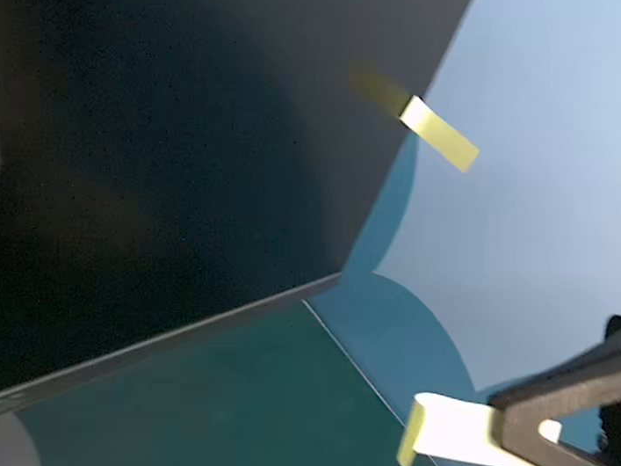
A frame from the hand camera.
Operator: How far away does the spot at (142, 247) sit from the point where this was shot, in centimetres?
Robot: Roughly 31.1 centimetres from the viewpoint.
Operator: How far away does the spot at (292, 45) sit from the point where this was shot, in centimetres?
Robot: Roughly 30.9 centimetres from the viewpoint.
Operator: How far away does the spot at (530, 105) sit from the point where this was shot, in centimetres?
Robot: Roughly 66.6 centimetres from the viewpoint.
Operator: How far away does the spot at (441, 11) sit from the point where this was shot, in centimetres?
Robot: Roughly 40.1 centimetres from the viewpoint.
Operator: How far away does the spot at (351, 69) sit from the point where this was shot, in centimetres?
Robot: Roughly 35.9 centimetres from the viewpoint.
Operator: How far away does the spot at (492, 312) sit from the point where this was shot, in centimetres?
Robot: Roughly 72.4 centimetres from the viewpoint.
